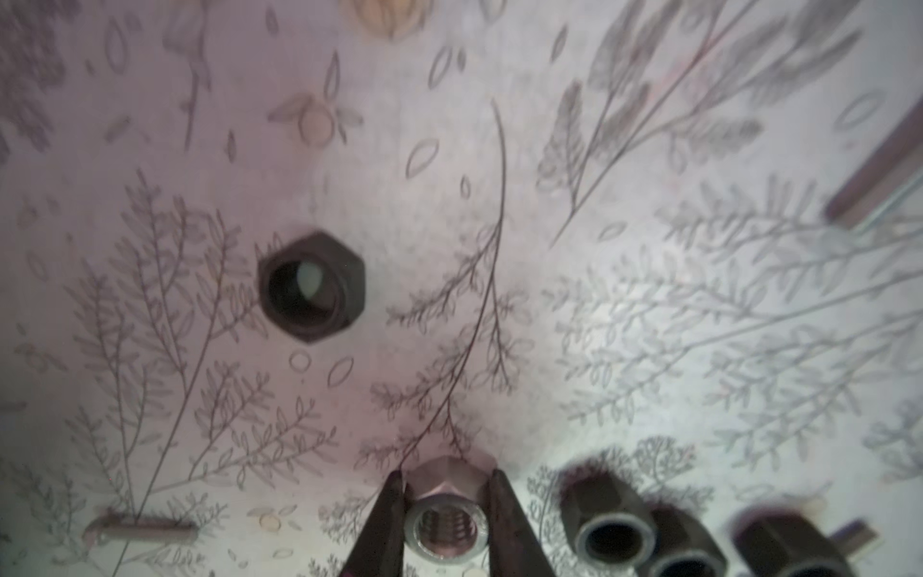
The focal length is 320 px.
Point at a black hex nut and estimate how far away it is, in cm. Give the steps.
Position in the image: (315, 315)
Opposite edges: (264, 312), (363, 263)
Size in the image = √((363 − 264)² + (312 − 263)²) = 110 px
Actual size ≈ 2.4 cm
Distance from the camera = focal length × actual size ÷ size in the image = 320 × 2.4 ÷ 110 = 7.0 cm
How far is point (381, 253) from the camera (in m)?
0.073
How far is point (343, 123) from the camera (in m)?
0.065
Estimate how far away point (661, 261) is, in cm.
7.0
